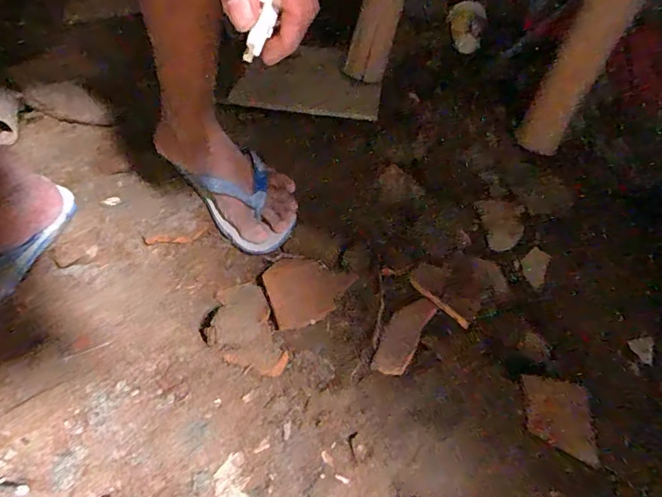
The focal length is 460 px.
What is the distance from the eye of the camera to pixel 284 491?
41.7 cm

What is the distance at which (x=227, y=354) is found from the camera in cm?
47.7

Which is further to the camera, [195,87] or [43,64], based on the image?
[43,64]

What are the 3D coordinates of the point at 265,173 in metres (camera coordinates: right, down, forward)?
(-0.086, -0.098, 0.601)

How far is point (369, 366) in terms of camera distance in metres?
0.494

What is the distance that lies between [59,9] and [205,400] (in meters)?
0.601

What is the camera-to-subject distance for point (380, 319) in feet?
1.729

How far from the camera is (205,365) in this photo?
471mm

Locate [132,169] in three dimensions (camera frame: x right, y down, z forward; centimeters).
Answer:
(-27.5, -11.0, 63.7)

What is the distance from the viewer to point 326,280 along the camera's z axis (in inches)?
21.68

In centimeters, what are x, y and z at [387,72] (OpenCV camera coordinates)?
(9.4, -29.0, 75.5)

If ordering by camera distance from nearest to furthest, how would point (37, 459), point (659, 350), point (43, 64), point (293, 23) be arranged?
point (293, 23) < point (37, 459) < point (659, 350) < point (43, 64)

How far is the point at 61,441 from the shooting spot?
1.396 ft

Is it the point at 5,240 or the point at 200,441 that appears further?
the point at 5,240

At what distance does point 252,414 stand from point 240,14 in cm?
35.0

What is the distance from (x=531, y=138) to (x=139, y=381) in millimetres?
613

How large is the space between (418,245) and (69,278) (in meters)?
0.421

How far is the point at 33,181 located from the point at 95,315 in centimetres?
17.0

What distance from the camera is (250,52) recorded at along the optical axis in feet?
0.901

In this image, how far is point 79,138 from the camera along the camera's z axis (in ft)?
2.179

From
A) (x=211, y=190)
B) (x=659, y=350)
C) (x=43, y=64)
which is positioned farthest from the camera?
(x=43, y=64)

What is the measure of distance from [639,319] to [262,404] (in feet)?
1.343

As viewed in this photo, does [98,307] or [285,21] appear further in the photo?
[98,307]
